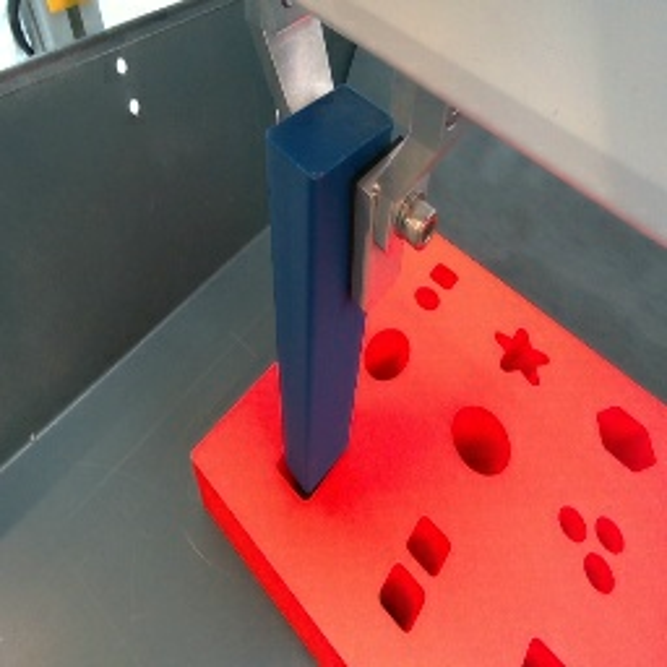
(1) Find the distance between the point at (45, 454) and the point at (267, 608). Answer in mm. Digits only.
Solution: 162
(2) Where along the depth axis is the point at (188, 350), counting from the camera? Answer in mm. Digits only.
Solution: 312
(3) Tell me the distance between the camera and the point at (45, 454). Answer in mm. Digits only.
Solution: 260
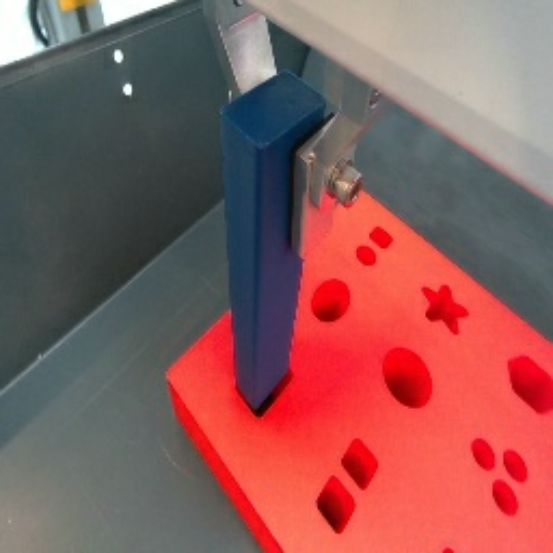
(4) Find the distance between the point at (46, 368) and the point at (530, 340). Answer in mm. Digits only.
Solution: 386
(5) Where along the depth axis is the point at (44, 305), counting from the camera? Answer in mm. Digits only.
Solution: 263
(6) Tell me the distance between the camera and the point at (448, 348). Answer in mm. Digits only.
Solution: 253
